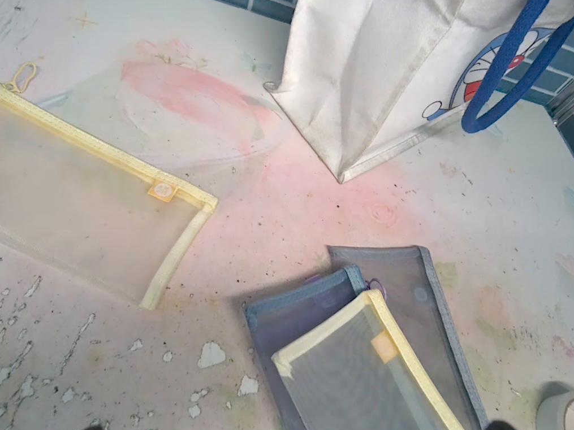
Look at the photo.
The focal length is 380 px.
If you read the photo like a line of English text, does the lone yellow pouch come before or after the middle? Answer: Before.
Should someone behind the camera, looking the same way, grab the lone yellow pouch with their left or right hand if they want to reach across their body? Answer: Right.
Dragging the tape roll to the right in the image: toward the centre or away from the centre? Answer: Away from the centre.
